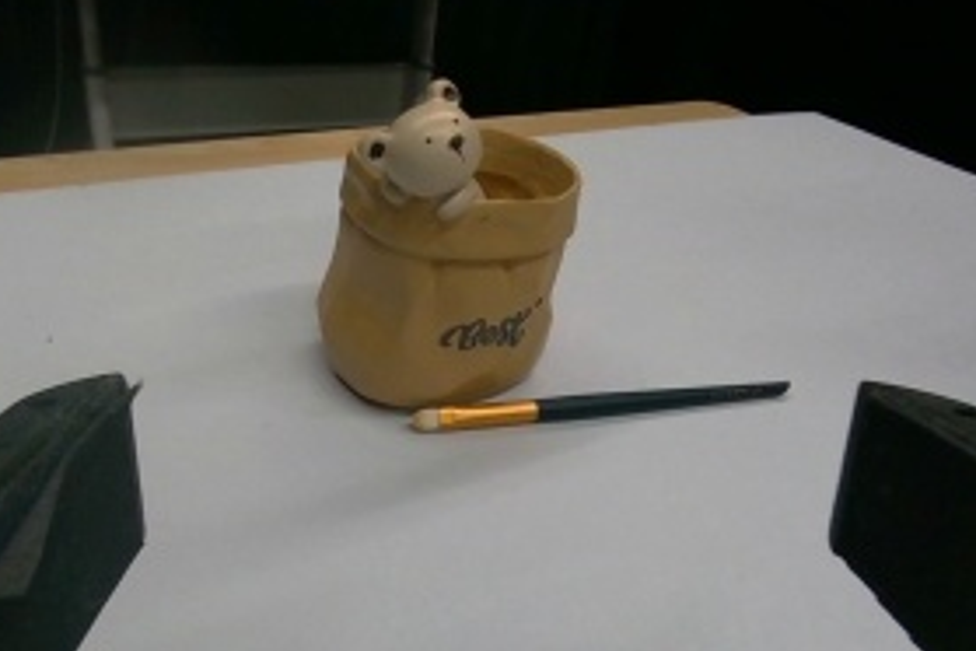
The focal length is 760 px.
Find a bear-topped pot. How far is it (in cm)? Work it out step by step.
Location: (439, 285)
Edge pixels: (336, 246), (552, 290)
Span in pixels = sqrt((552 - 336)^2 + (290 - 246)^2) = 220 px
Actual span ≈ 7.3 cm
Depth = focal length * actual span / span in pixels = 760 * 7.3 / 220 = 25.2 cm
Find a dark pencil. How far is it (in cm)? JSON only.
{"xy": [575, 407], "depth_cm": 26.6}
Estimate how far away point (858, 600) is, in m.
0.213
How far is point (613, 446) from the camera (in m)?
0.259
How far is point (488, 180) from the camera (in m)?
0.282
